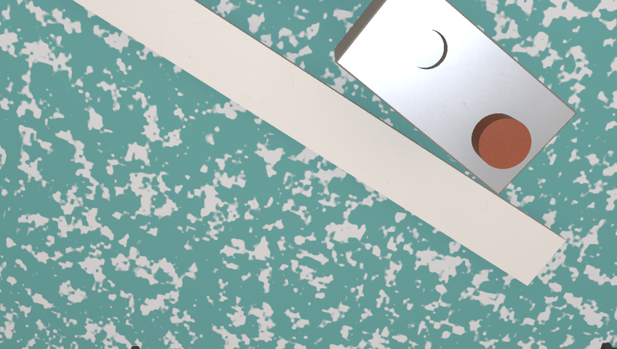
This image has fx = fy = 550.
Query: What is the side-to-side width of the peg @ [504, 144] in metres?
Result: 0.014 metres
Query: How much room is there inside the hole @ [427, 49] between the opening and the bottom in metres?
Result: 0.005 metres
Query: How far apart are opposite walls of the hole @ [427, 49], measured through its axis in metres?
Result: 0.011 metres
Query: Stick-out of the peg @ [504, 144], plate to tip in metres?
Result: 0.008 metres
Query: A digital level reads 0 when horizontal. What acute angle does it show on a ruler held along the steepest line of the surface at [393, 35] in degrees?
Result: 0 degrees
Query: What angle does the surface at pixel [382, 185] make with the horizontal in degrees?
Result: 0 degrees
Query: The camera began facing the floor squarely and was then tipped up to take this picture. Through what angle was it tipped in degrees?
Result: 16 degrees
